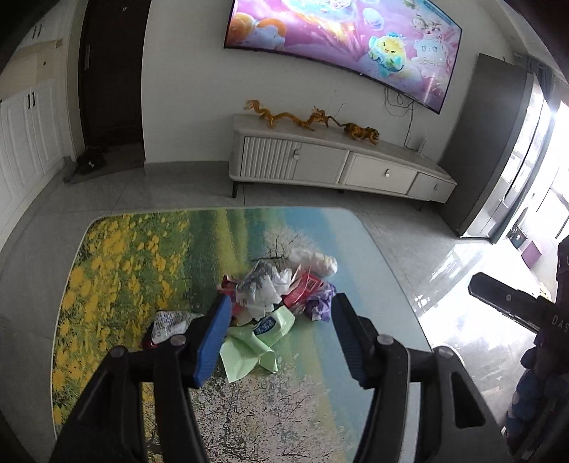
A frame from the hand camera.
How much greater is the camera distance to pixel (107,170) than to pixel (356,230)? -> About 77.9 cm further away.
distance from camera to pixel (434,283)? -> Somewhere near 103.6 cm.
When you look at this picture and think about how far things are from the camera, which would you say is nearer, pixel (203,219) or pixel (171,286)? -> Pixel (171,286) sits closer.
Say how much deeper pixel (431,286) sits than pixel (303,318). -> Looks like 73.0 cm.
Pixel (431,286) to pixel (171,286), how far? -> I get 126.5 cm.
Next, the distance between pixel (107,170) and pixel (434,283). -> Just about 237.7 cm.
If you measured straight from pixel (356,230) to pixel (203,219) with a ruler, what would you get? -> My estimate is 30.5 cm.
